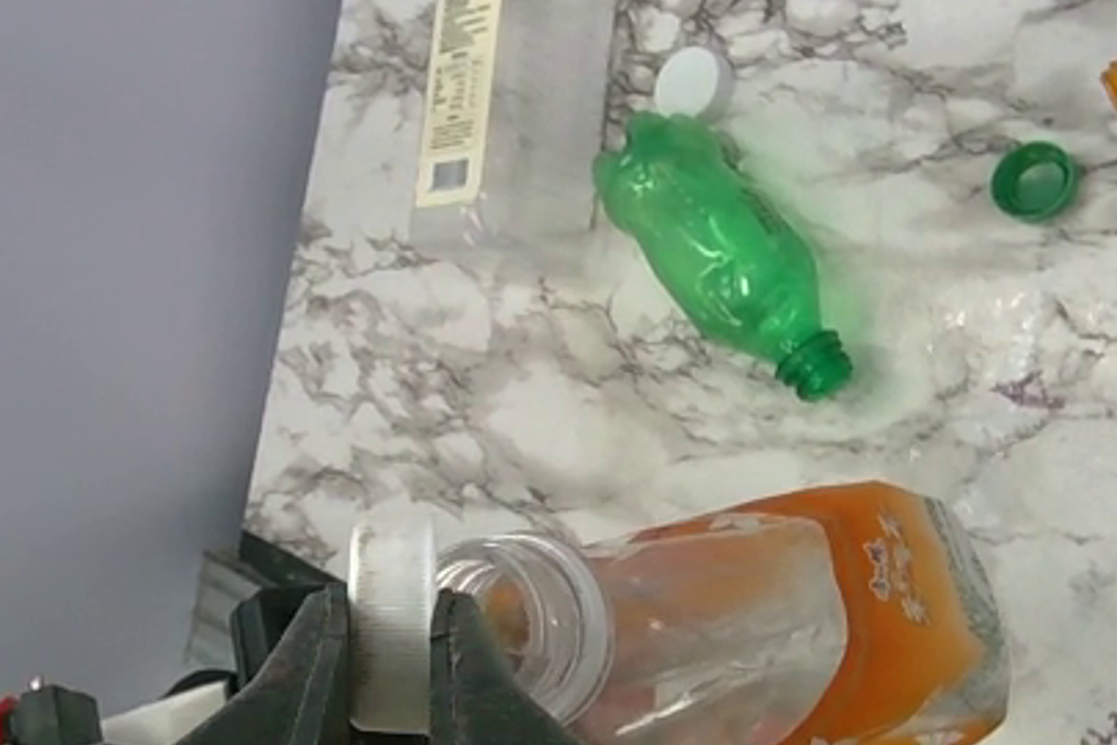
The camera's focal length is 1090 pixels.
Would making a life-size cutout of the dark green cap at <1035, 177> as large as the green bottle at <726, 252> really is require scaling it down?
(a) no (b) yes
(a) no
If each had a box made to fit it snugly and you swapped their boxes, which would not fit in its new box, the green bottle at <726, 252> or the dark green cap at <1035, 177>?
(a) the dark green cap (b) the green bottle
(b) the green bottle
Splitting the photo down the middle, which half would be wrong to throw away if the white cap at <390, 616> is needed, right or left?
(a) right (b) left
(b) left
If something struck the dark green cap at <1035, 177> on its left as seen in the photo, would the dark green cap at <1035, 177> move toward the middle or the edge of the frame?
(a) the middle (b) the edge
(b) the edge
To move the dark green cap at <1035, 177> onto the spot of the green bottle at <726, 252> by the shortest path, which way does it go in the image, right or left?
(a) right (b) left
(b) left
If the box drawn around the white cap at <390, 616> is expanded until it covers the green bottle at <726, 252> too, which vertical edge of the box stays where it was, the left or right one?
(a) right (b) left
(b) left
